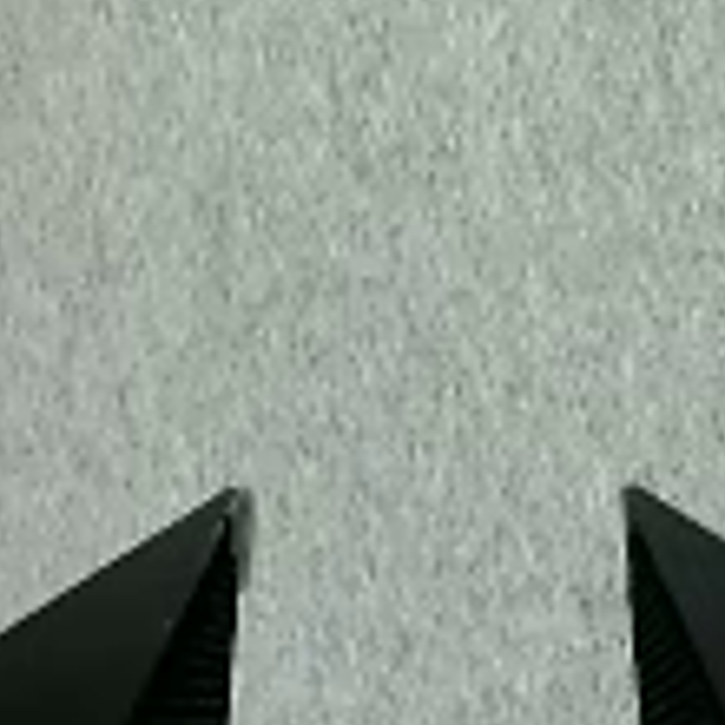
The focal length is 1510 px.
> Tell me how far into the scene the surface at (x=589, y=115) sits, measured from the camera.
approximately 33.8 centimetres
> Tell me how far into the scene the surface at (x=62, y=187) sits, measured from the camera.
approximately 39.4 centimetres
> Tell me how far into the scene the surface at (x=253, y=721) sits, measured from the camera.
approximately 39.0 centimetres
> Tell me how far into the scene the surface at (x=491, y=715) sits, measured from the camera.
approximately 36.3 centimetres
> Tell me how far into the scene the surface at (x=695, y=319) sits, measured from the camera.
approximately 33.2 centimetres
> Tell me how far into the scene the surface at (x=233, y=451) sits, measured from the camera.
approximately 38.5 centimetres
